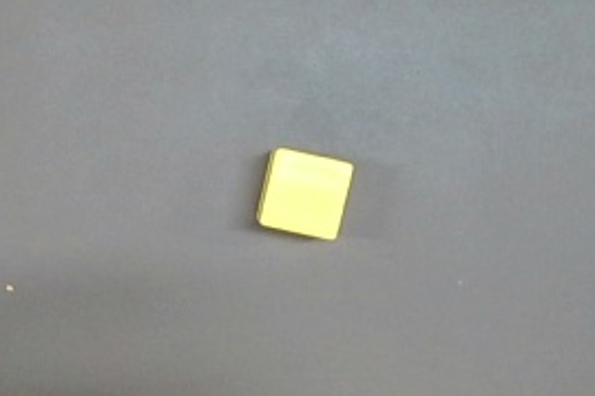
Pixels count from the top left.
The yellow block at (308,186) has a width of 0.054 m.
